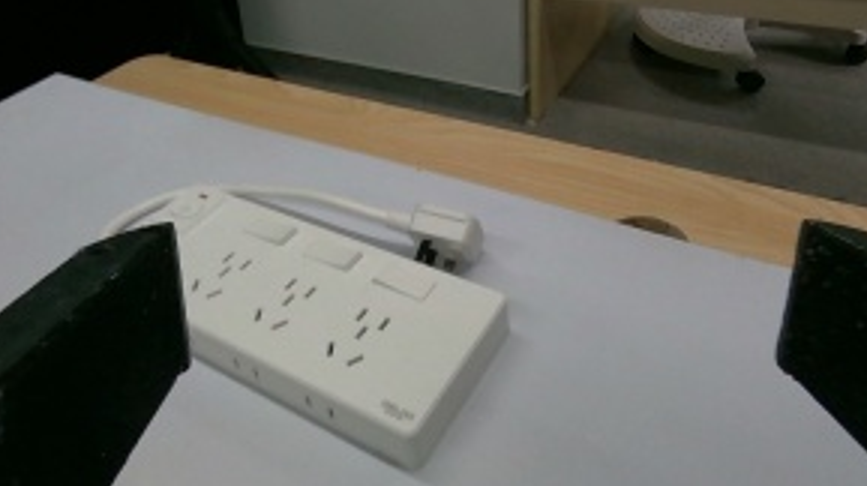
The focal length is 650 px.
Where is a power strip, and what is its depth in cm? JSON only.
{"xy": [349, 331], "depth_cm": 29.5}
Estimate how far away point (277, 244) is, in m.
0.348
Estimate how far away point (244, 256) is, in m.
0.343
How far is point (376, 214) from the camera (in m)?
0.366
